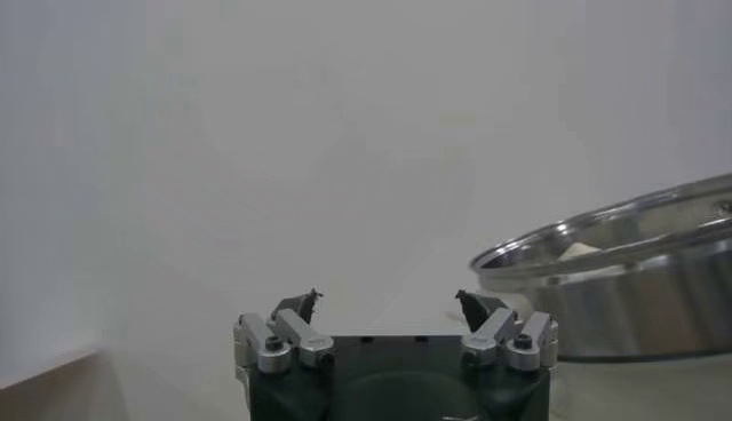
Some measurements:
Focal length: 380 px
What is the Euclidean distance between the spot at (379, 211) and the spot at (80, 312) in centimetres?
52.7 centimetres
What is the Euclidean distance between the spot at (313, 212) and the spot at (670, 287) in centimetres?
46.5 centimetres
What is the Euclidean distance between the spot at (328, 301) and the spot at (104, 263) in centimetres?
37.9 centimetres
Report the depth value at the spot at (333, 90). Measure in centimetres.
59.3 centimetres
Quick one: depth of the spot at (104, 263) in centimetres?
61.8 centimetres
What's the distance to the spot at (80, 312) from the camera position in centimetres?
62.2 centimetres
